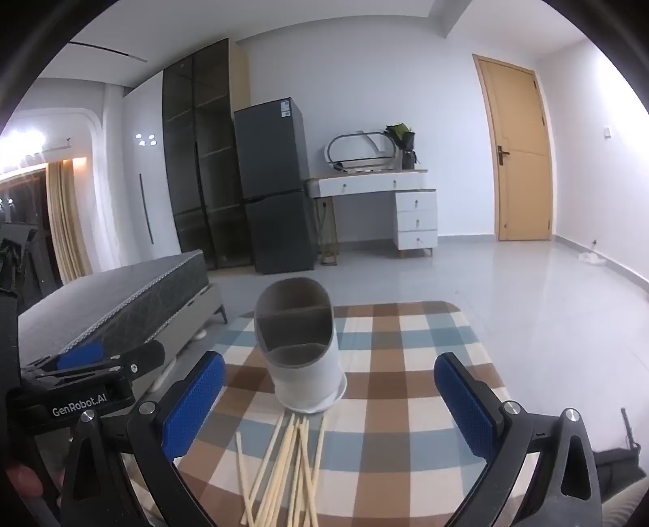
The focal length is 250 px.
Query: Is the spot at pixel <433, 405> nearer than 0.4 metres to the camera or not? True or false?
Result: true
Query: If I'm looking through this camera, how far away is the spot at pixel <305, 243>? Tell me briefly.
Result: About 1.95 metres.
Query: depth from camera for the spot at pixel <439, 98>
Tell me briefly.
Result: Around 1.79 metres.
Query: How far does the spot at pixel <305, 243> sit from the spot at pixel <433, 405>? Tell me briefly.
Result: approx 1.74 metres
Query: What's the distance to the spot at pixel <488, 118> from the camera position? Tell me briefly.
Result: 1.78 metres or so.
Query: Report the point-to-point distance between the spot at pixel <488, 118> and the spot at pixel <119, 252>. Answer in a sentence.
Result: I get 4.15 metres.
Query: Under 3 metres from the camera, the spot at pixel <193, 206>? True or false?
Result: true
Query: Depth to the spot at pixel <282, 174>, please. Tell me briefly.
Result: 1.73 metres.
